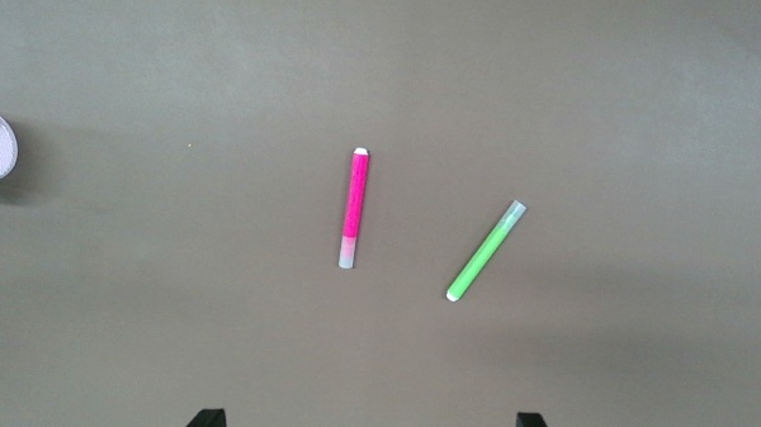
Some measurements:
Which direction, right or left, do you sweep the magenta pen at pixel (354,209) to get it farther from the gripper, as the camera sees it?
left
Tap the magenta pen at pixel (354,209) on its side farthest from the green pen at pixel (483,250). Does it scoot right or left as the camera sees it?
right
